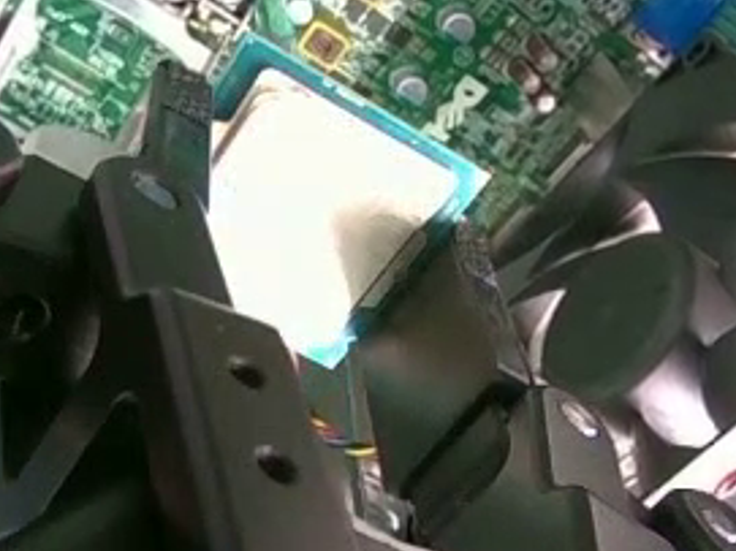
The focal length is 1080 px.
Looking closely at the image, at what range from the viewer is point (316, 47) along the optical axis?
273 mm

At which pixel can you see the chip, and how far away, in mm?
(324, 188), 153 mm

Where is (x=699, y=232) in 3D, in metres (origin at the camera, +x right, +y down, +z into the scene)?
(0.062, -0.008, 0.216)

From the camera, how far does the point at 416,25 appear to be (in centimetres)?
28.0

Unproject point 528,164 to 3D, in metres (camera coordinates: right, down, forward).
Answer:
(0.042, -0.029, 0.303)

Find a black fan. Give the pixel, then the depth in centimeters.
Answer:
[726,294], 19.8 centimeters

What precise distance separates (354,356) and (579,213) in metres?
0.094

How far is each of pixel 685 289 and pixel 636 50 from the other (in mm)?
105

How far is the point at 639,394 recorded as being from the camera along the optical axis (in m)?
0.199

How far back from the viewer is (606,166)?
0.246 metres

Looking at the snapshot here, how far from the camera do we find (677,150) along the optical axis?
0.761 feet

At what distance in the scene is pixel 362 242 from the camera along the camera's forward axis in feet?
0.520

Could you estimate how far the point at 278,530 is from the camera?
0.248 feet

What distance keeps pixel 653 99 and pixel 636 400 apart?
70mm

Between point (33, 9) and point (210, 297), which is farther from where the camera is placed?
point (33, 9)

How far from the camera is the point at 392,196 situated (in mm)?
155

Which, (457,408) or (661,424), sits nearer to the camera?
(457,408)

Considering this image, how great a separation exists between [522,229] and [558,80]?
0.056m
